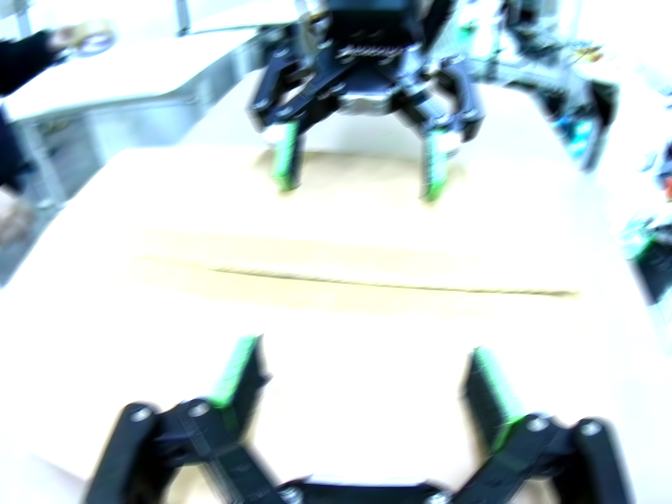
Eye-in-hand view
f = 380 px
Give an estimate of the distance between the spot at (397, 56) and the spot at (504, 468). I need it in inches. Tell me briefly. Best guess: 10.2 in.
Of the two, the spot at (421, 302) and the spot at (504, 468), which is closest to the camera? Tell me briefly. Looks like the spot at (504, 468).
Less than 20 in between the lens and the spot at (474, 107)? Yes.
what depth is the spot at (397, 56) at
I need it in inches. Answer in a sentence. It's roughly 9.6 in from the lens.
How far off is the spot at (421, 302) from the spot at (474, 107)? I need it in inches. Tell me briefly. 5.6 in or so.
